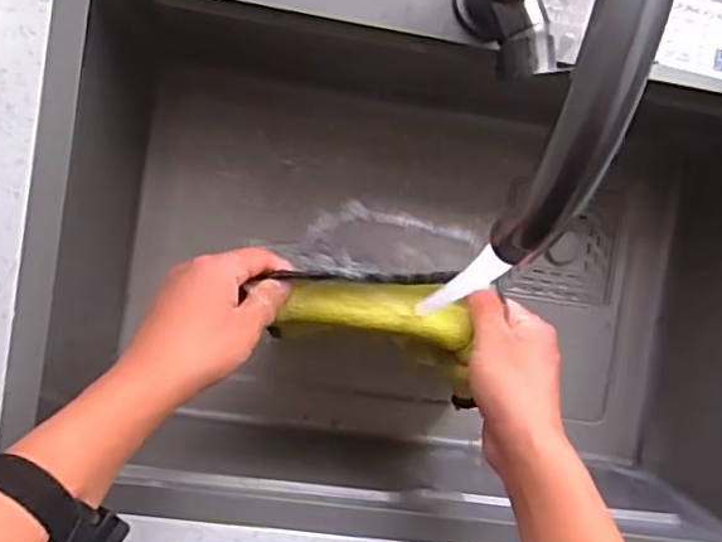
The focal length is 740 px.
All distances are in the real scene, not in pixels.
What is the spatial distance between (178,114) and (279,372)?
27.2cm

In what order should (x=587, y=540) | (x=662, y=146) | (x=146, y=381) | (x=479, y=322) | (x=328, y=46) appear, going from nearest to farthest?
(x=587, y=540)
(x=146, y=381)
(x=479, y=322)
(x=328, y=46)
(x=662, y=146)

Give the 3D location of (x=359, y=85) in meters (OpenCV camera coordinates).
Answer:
(0.001, -0.176, 0.714)

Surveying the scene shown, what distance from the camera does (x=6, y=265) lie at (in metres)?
0.531

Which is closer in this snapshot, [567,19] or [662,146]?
[567,19]

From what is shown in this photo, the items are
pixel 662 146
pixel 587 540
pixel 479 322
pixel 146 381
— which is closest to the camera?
pixel 587 540

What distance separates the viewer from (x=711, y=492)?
0.639 metres

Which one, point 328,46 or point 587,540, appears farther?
point 328,46

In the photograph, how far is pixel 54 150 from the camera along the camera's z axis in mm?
536

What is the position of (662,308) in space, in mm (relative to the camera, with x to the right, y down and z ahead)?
(323, 40, 772)

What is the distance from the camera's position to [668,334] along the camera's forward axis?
757 millimetres

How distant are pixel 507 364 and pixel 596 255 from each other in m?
0.362

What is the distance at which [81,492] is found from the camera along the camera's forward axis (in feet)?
1.286

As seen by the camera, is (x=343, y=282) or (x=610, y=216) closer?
(x=343, y=282)

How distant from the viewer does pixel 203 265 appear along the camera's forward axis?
0.504 meters

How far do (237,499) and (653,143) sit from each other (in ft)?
1.785

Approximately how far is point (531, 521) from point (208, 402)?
0.384m

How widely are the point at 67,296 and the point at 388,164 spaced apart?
0.335m

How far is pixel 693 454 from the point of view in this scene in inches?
26.68

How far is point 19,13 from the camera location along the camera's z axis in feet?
1.719

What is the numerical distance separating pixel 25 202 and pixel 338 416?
0.362 meters

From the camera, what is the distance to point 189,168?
761 mm

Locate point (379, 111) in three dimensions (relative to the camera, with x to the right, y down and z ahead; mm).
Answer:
(21, -154, 728)
